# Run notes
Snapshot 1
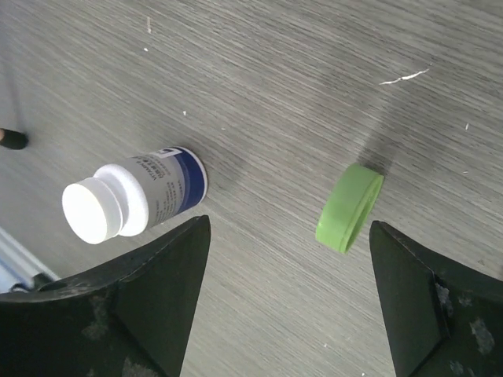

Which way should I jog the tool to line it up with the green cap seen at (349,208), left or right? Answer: right
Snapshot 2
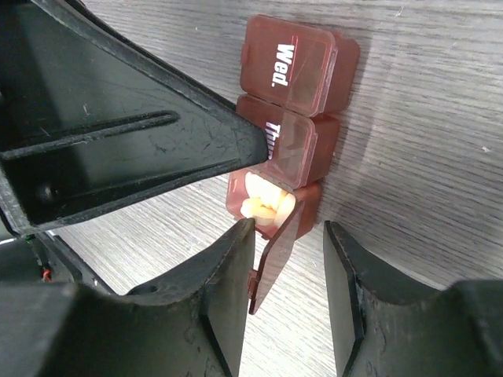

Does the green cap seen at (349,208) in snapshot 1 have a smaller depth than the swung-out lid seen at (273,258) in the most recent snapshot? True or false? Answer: false
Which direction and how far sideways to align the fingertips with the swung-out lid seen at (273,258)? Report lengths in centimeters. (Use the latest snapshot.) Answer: left by 0.5cm
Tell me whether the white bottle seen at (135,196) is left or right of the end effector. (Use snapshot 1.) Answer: left
